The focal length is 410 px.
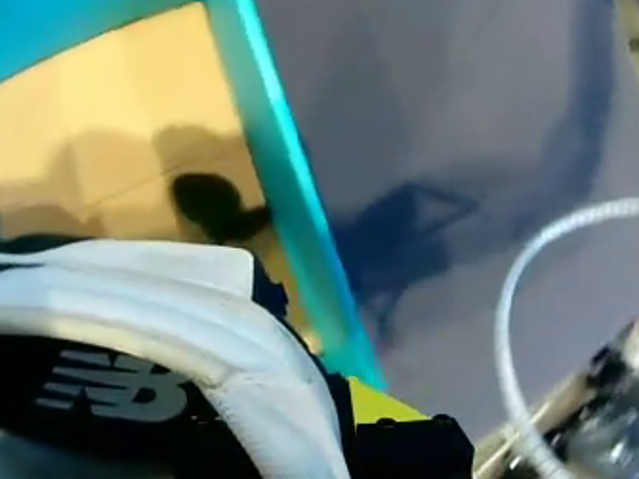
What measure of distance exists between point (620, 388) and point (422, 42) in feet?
7.05

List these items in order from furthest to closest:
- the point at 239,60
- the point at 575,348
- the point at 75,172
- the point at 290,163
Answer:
the point at 575,348 → the point at 75,172 → the point at 239,60 → the point at 290,163

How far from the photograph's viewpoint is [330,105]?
0.36 metres

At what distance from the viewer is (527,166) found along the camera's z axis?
43.0 centimetres

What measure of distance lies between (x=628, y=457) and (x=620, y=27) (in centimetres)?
182.7

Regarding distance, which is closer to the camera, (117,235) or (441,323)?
(117,235)

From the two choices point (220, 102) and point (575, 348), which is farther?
point (575, 348)

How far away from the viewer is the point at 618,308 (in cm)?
52.4

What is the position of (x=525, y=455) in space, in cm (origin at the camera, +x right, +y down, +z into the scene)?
(90.7, 96.9, 144.1)

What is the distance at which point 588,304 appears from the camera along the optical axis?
494mm

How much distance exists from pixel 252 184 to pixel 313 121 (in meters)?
0.08

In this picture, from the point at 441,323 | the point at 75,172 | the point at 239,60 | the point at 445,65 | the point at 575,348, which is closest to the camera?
the point at 239,60

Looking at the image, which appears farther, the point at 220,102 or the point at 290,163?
the point at 220,102

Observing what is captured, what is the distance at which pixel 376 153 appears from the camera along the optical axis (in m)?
0.38

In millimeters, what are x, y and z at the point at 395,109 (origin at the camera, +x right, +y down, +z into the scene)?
(75, -127, 377)

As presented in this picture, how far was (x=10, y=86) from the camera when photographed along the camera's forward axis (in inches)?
10.67

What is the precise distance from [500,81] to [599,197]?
0.785 feet

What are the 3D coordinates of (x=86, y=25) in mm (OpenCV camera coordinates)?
(-196, -177, 263)

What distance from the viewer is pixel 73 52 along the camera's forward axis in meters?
0.29

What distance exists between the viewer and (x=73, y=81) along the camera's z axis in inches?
11.41

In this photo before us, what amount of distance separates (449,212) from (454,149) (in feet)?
0.22

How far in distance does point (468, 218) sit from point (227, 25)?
0.31 m

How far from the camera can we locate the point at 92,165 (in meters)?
0.30
